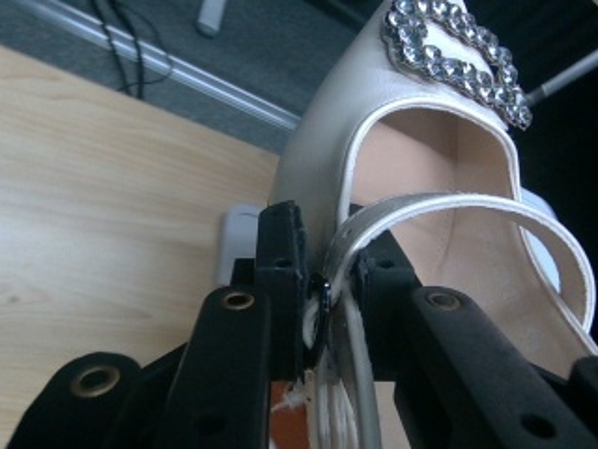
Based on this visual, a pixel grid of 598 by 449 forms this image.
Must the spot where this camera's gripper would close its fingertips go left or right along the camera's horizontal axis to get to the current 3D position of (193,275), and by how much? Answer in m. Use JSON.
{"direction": "left", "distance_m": 0.094}

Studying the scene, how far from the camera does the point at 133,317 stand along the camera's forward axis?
0.995ft

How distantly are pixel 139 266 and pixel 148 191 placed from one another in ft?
0.225

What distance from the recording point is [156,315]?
1.027 feet

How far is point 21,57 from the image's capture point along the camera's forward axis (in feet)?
1.083

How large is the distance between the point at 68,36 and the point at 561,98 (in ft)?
4.854

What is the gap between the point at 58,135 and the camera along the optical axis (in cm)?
32.3

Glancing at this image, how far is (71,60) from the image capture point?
102.2 cm

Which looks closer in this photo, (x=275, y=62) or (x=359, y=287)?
(x=359, y=287)

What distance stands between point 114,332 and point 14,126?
7.09 inches

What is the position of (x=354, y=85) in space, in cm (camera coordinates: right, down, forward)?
(1.9, -4.9, 14.4)

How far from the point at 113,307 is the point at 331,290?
0.865 ft

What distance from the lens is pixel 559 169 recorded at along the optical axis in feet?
4.223

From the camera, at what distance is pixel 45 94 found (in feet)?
1.081

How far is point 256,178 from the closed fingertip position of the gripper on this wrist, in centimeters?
31.3

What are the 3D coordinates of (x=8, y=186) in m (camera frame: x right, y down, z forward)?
(-0.215, -0.028, 0.288)

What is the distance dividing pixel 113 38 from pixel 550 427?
1.318 meters

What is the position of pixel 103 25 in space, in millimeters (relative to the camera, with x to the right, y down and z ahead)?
(-551, -562, 1111)

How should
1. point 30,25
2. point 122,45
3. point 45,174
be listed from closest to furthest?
point 45,174
point 30,25
point 122,45

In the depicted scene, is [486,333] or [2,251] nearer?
[486,333]

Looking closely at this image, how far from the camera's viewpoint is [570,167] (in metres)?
1.260

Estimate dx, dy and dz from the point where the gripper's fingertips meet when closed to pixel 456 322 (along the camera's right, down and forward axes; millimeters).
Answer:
(22, 9, -46)

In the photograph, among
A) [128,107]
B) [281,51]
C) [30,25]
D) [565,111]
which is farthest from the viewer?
[281,51]

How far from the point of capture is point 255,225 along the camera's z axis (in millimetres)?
385

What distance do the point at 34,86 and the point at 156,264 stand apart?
0.594 feet

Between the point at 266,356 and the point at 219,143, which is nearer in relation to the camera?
the point at 266,356

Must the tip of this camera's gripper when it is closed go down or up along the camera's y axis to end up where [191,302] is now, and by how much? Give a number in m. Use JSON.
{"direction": "down", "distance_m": 0.057}
